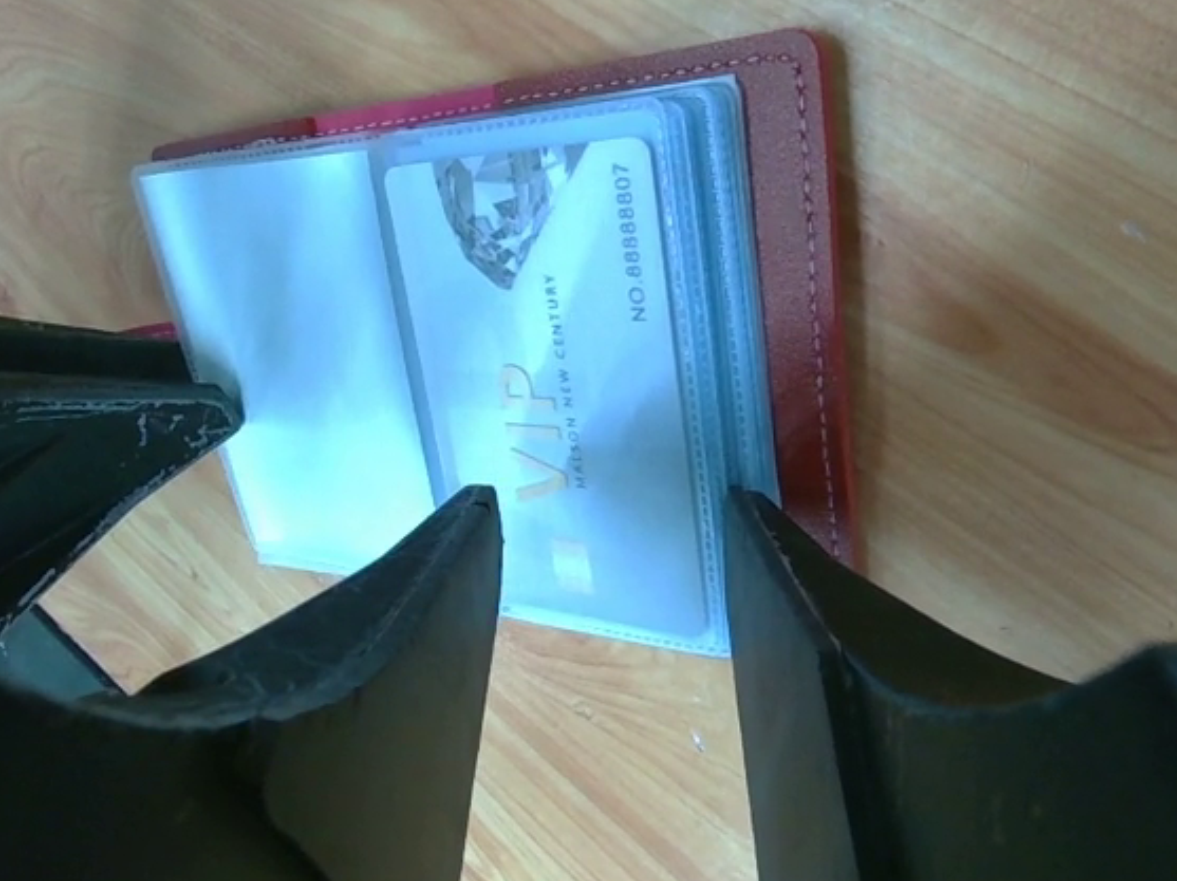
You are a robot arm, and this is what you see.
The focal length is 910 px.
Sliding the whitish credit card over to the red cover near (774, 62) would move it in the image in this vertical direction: up.
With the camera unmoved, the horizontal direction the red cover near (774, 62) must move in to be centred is left.
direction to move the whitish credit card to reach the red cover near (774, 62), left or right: right
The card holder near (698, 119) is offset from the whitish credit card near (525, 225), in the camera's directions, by 2.7 cm to the right, 1.3 cm up and 1.5 cm back.
